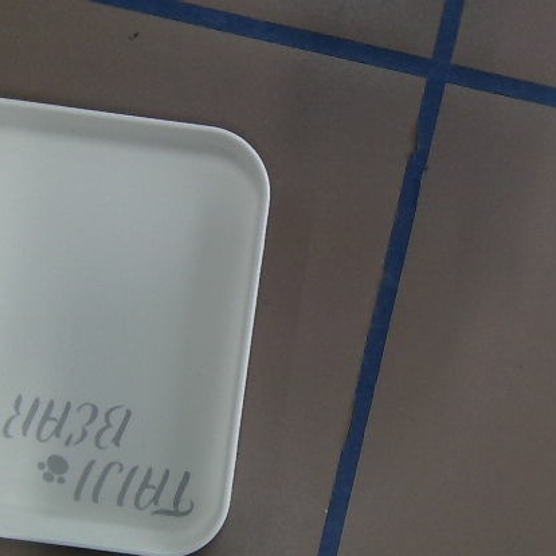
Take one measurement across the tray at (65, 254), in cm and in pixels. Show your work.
Actual size ≈ 22.6 cm
Edges: (18, 537), (73, 110)
Size in pixels = √((73 - 18)² + (537 - 110)²) = 431 px
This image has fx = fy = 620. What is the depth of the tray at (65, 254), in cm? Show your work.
Depth = focal length · actual size / size in pixels = 620 · 22.6 / 431 = 32.5 cm
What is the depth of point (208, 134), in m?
0.321
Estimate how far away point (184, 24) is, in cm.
32.4
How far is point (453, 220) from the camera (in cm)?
33.0
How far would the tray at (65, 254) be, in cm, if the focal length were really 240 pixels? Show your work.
Depth = focal length · actual size / size in pixels = 240 · 22.6 / 431 = 12.6 cm
